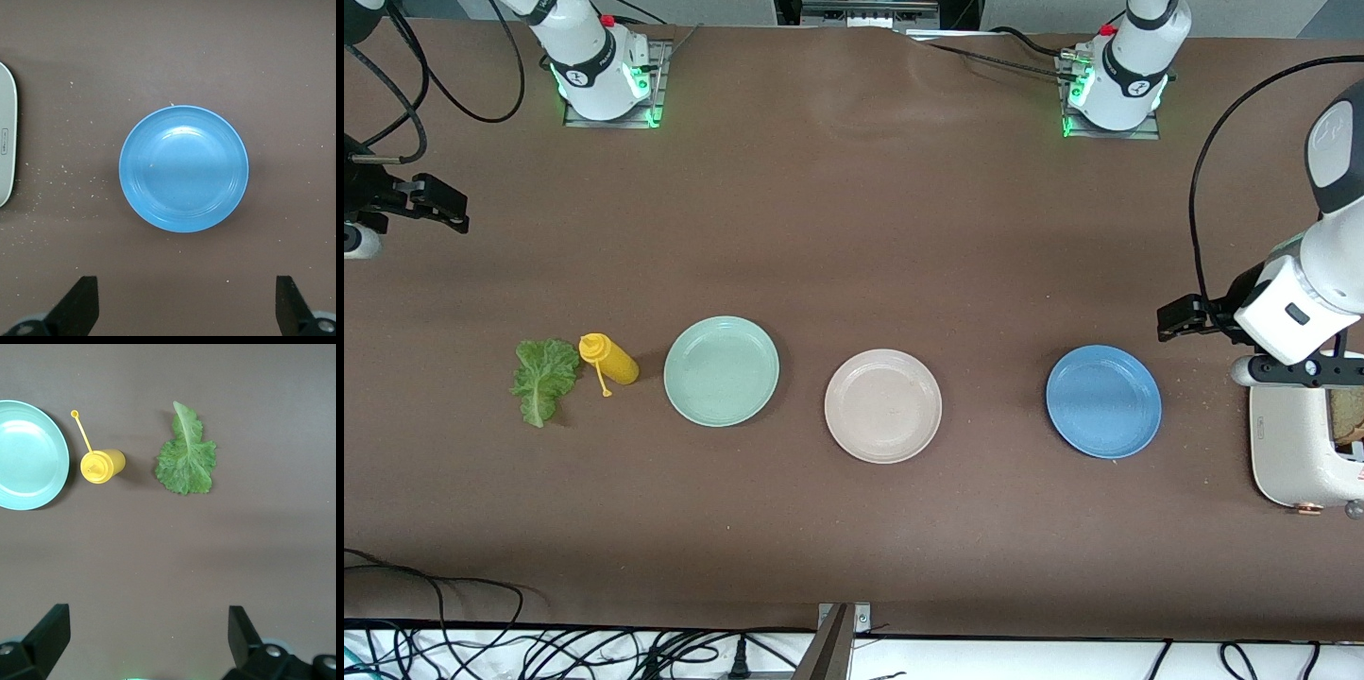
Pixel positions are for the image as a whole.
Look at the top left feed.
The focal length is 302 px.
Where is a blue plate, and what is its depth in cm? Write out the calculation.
Pixel: (183, 169)
Edge pixels: (138, 123), (229, 214)
Apparent size = √((229 - 138)² + (214 - 123)²) = 129 px
True size ≈ 19.7 cm
Distance = focal length × true size / apparent size = 302 × 19.7 / 129 = 46.1 cm
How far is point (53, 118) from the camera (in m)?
0.460
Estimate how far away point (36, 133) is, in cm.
46.1
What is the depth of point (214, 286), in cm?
52.1
